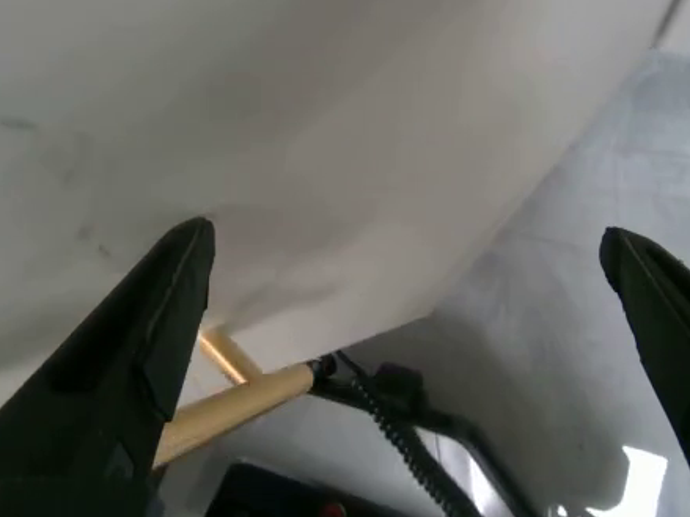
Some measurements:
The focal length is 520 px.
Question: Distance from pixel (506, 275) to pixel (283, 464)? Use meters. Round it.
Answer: Roughly 0.36 m.

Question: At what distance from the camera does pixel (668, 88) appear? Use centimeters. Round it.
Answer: Roughly 61 cm from the viewpoint.

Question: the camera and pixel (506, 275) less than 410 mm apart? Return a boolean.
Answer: False

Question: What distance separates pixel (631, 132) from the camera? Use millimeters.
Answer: It's about 623 mm away.

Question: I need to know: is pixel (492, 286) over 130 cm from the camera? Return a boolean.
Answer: False

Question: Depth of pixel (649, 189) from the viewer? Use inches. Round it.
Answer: 24 in, roughly.

